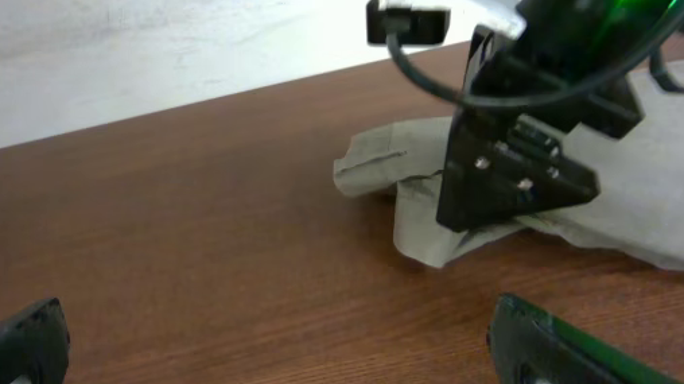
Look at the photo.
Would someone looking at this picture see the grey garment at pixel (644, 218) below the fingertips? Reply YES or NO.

NO

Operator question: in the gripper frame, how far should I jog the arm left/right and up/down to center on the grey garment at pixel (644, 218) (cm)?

24.1 to the right, then 8.6 down

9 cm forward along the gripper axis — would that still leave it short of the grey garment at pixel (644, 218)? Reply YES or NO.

YES

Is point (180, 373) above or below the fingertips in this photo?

below

